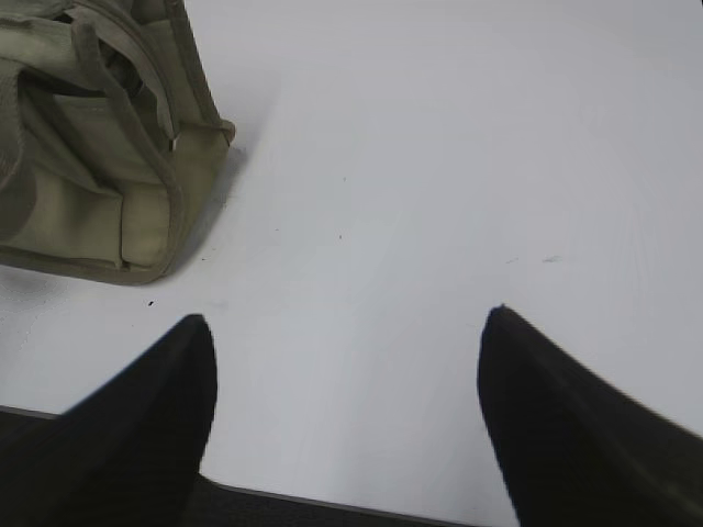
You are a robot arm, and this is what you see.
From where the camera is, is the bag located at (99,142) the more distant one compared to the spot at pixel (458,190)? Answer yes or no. No.
